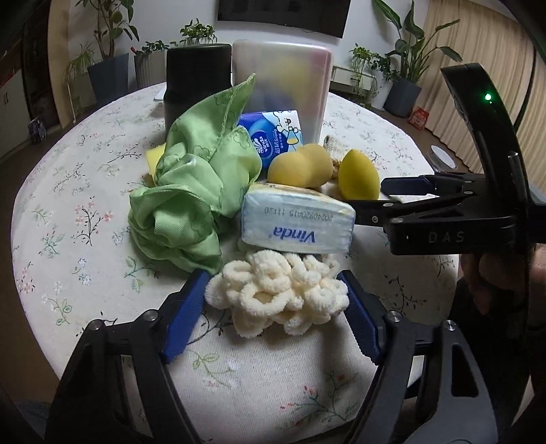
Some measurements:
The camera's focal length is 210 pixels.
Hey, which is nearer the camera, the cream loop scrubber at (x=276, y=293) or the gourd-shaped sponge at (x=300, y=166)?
The cream loop scrubber.
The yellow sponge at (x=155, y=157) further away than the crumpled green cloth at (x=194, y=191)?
Yes.
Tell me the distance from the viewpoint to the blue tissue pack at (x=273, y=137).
17.3cm.
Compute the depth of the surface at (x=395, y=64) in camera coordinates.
174.2cm.
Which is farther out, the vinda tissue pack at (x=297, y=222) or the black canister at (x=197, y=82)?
The black canister.
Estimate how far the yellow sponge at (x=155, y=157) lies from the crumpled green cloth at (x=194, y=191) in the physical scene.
9.8cm.
